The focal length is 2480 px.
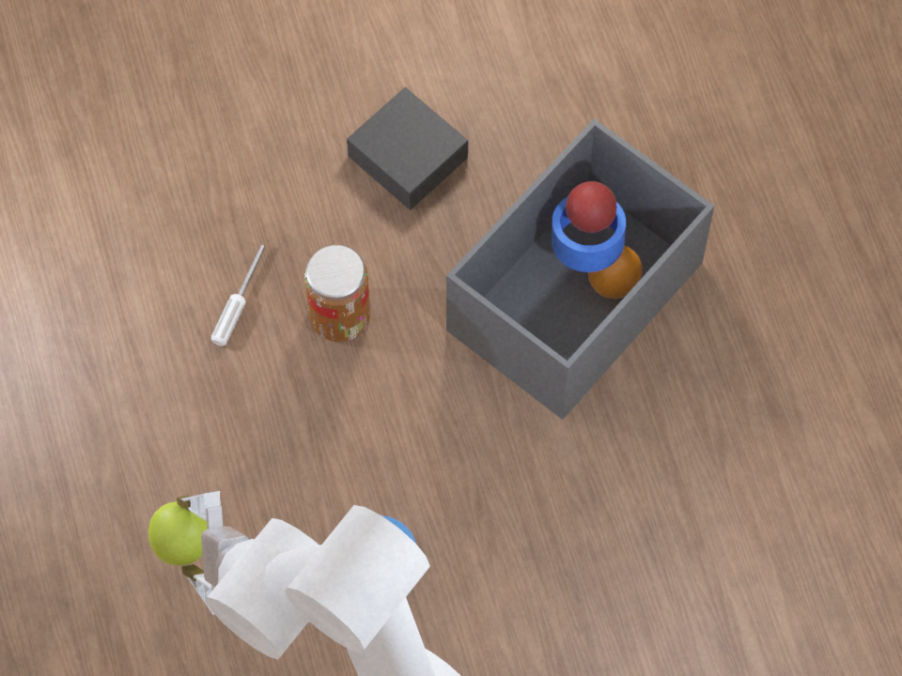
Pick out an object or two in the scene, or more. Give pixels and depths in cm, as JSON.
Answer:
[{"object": "screwdriver", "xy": [234, 308], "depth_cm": 331.0}, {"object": "box", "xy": [407, 148], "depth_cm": 337.7}]

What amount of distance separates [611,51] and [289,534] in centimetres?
104.0

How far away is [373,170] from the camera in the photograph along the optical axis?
3392 mm

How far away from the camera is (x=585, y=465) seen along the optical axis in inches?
127.67

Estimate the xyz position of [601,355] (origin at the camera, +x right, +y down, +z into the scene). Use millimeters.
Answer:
(195, 23, 3219)

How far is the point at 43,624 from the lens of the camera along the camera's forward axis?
3.153m

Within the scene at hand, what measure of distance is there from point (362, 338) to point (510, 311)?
7.96 inches

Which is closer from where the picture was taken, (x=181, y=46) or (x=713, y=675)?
(x=713, y=675)

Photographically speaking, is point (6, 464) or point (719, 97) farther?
point (719, 97)

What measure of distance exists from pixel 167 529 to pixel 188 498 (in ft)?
0.167

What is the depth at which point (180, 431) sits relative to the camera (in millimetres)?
3262

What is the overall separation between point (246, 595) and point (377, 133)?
34.03 inches

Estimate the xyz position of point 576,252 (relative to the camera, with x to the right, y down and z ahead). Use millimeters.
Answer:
(163, -112, 3236)

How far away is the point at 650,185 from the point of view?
327.5 cm

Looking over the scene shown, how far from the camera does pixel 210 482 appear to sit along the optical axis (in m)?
3.233

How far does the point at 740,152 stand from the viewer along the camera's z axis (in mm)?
3433

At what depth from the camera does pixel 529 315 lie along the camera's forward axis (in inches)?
131.00
